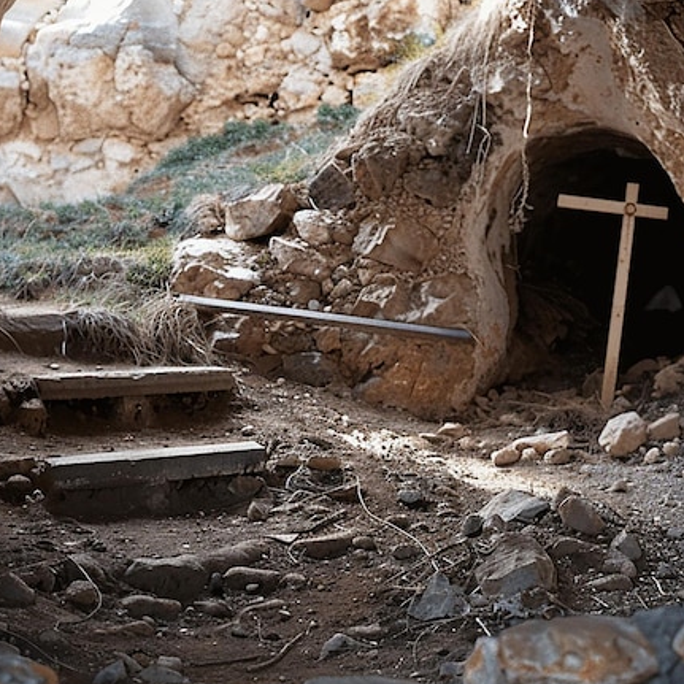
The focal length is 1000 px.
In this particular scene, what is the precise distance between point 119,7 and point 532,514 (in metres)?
9.42

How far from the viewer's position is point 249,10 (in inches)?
451

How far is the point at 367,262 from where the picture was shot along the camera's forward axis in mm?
6647

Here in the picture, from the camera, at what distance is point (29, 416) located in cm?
491

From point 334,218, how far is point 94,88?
564 centimetres

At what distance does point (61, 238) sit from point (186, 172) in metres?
2.55

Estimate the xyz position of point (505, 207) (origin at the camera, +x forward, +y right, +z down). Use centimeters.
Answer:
(694, 113, -93)

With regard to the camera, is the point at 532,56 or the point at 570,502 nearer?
the point at 570,502

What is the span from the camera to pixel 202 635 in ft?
10.1

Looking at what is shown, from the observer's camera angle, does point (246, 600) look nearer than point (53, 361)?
Yes

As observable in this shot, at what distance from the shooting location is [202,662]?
9.28 ft

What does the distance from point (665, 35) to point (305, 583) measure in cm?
277

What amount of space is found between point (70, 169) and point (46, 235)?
373cm

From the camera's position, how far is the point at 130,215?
8.26 meters

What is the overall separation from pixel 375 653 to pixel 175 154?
28.2ft

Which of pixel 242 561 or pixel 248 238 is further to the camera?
pixel 248 238

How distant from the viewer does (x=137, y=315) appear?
6143 mm

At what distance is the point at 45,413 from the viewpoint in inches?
196

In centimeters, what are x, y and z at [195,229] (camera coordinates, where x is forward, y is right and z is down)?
(724, -106, -81)

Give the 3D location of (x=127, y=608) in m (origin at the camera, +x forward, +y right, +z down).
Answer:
(3.17, -0.68, 0.85)

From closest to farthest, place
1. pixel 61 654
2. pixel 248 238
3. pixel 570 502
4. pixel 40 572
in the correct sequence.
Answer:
1. pixel 61 654
2. pixel 40 572
3. pixel 570 502
4. pixel 248 238

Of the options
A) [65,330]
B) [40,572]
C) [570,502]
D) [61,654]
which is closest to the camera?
[61,654]

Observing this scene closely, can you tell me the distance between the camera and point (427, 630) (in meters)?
3.10
